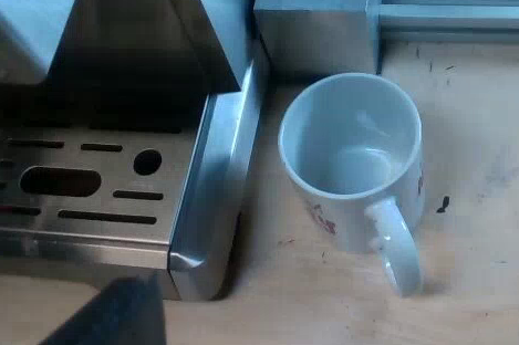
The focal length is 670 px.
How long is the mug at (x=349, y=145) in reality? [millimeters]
A ruler laid along the mug at (x=349, y=145) would read about 114 mm.

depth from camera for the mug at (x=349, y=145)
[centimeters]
In this image, the depth of the mug at (x=349, y=145) is roughly 45.6 cm.

